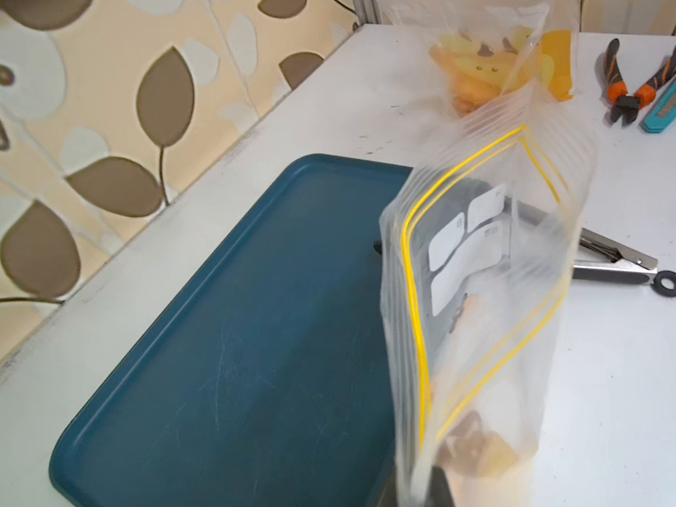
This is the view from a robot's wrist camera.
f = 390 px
Tell me which of the surface at (656,56) and the surface at (624,258) is more distant from the lens. Answer: the surface at (656,56)
Roughly how far is the surface at (330,328) from the surface at (656,56) in the actual scene? [millimeters] Answer: roughly 509 millimeters
How far from the camera would you say the surface at (263,170) is? [millimeters] Answer: roughly 539 millimeters
What's the distance to the surface at (224,5) from the camera position? [millimeters] Answer: roughly 587 millimeters
Which is farther out, the surface at (330,328) or the surface at (67,364)? Answer: the surface at (67,364)
camera to the surface at (19,331) distance pls
[millimeters] Answer: roughly 500 millimeters
How far would I have to move to get from the surface at (624,258) to the surface at (19,331) in a straight line? [millimeters] Answer: roughly 615 millimeters
